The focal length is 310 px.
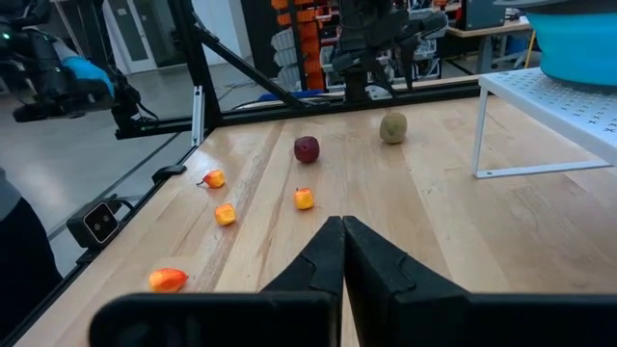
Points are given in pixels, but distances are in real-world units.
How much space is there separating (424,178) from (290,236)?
21.1cm

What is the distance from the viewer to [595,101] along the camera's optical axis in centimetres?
25.2

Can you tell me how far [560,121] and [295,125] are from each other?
21.21 inches

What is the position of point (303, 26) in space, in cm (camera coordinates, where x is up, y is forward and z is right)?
(121.5, 253.3, -5.8)

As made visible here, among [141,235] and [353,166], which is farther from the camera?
[353,166]

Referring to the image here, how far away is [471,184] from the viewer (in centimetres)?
41.4

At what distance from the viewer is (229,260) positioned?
35.5 cm

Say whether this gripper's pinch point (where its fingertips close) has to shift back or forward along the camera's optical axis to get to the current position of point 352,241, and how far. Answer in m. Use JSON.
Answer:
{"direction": "back", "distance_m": 0.025}

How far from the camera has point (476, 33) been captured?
203.3 centimetres

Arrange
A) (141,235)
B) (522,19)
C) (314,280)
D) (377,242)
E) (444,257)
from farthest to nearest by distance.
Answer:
(522,19) > (141,235) > (444,257) > (377,242) > (314,280)

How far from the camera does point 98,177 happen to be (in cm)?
279.6

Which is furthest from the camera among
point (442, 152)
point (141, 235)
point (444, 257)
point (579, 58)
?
point (442, 152)

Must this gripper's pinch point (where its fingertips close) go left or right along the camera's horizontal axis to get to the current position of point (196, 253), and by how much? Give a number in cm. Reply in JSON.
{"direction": "left", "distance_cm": 14.9}

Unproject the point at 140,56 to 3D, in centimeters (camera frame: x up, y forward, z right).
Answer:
(203.0, 527.2, -291.5)

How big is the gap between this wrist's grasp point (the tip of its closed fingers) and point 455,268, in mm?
241

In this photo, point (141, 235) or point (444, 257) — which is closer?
point (444, 257)

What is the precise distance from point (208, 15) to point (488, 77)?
18.072ft

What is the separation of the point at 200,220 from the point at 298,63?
2.480 metres

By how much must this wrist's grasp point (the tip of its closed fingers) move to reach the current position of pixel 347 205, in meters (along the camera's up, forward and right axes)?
(-0.023, 0.305, 0.039)

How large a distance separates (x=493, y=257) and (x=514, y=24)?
2325 millimetres

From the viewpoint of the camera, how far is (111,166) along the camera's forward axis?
9.777ft

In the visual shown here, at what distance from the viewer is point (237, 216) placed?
1.417 feet

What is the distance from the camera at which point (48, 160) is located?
3.378 m

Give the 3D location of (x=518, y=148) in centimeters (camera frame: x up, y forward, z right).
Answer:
(4.0, 47.4, 32.1)

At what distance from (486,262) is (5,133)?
6.313 metres

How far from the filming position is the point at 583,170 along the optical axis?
1.327ft

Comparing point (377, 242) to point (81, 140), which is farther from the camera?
point (81, 140)
